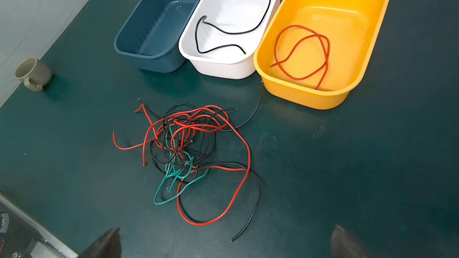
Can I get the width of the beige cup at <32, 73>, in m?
0.083
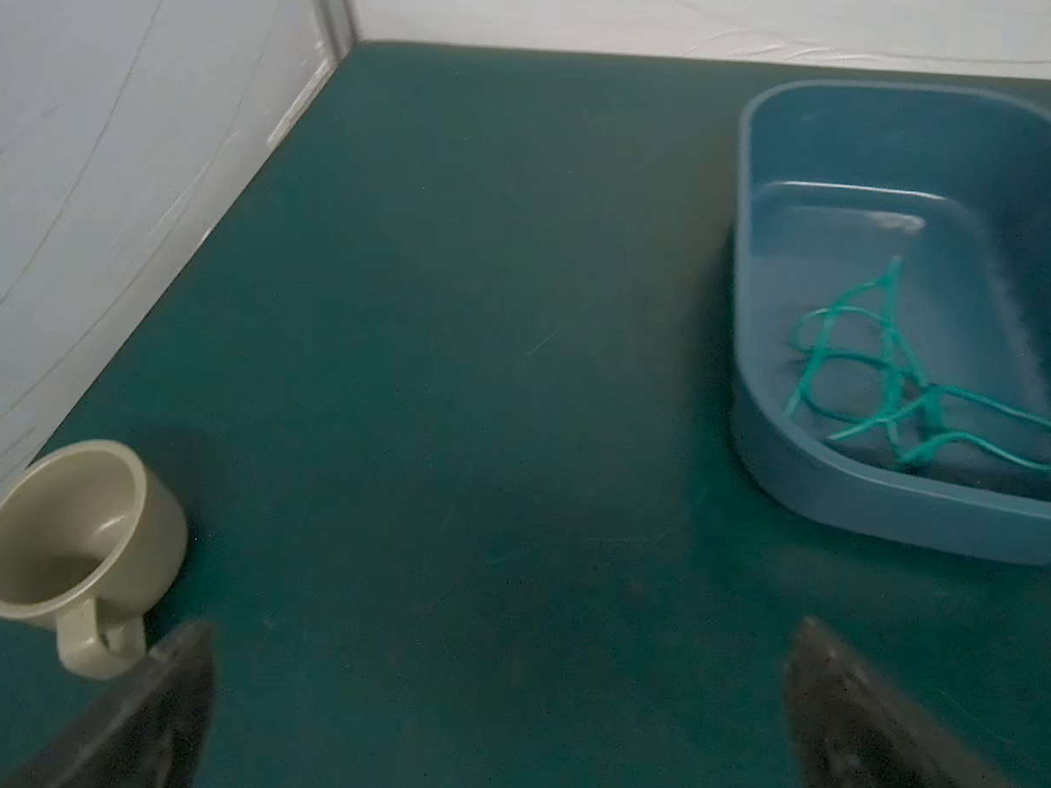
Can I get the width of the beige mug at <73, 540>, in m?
0.074
